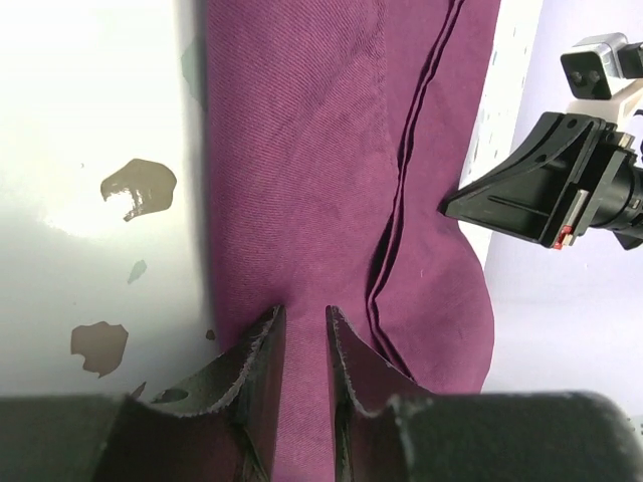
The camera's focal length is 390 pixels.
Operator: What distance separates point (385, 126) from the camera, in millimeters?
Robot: 168 millimeters.
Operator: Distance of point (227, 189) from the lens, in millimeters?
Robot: Estimated at 105 millimeters.
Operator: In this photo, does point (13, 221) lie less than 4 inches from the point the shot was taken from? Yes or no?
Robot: Yes.
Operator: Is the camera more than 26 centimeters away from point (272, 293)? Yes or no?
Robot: No.
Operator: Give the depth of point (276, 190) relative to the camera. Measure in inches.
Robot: I'd estimate 4.7 inches.
